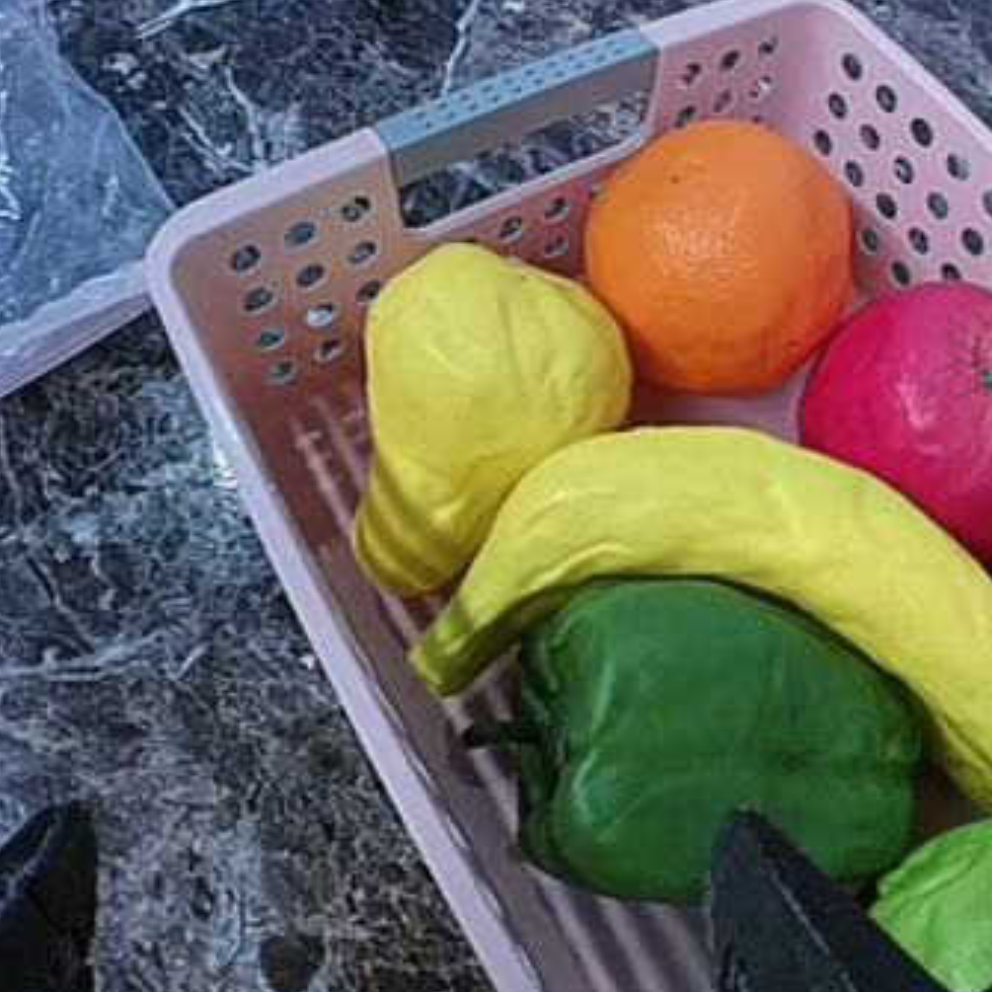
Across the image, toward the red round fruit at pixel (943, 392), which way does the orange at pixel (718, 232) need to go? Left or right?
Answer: right
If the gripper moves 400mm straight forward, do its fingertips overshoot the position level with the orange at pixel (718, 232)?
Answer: Yes
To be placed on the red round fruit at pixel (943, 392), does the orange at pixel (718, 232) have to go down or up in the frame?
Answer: down
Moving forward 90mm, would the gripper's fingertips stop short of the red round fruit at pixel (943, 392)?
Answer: Yes
